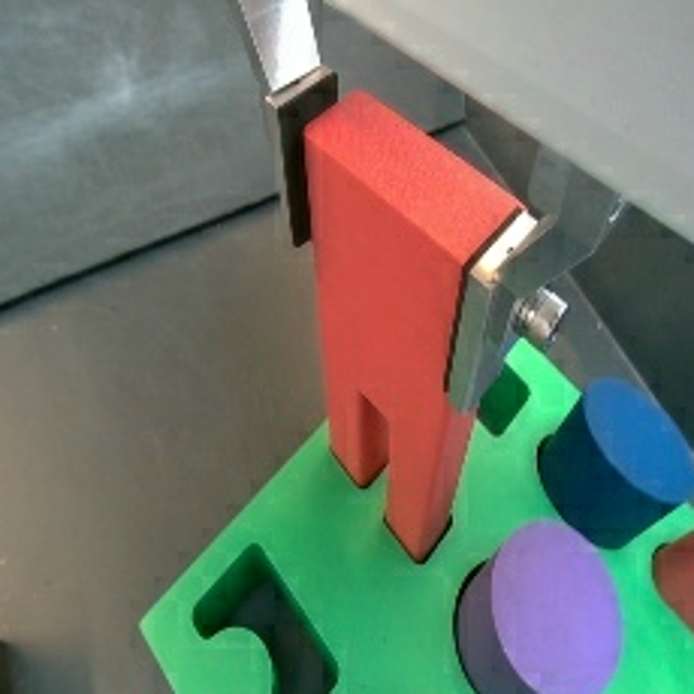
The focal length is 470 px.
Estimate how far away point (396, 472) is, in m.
0.193
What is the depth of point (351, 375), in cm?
18.3
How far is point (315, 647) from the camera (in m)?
0.253
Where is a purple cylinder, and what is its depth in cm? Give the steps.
Pixel: (538, 626)
Opposite edges: (459, 636), (614, 598)
Size in pixels = √((614 - 459)² + (636 - 598)²) = 160 px
Actual size ≈ 6.3 cm
Distance from the camera = focal length × actual size / size in pixels = 470 × 6.3 / 160 = 18.5 cm
